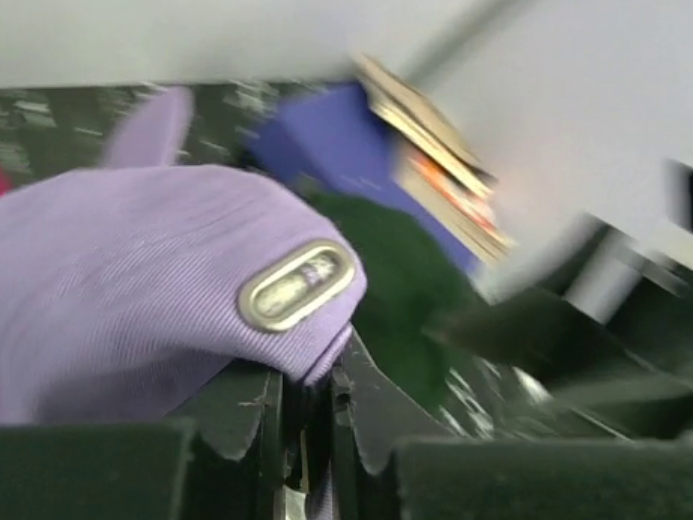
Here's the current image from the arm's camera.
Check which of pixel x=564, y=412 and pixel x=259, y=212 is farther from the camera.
pixel x=564, y=412
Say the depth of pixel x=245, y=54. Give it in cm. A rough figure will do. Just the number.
70
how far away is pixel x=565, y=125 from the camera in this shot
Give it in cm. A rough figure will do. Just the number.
81
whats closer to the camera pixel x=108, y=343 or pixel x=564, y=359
pixel x=108, y=343
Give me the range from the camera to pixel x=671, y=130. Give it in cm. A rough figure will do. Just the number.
73
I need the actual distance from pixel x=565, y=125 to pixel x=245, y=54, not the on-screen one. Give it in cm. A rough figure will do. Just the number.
44
